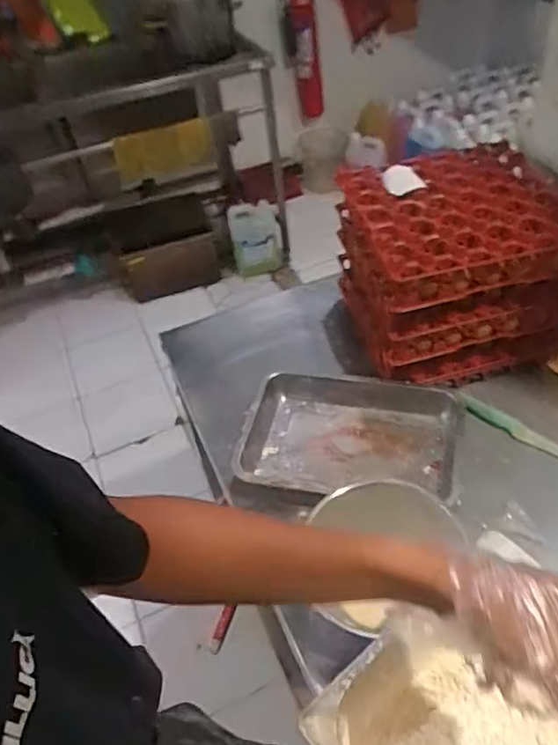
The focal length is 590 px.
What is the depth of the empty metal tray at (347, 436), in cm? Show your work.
Edge pixels: (243, 428), (457, 445)
Actual size ≈ 30.8 cm
Apparent size = √((457 - 243)² + (445 - 428)²) = 215 px
Distance from the camera = focal length · actual size / apparent size = 590 · 30.8 / 215 = 84.5 cm
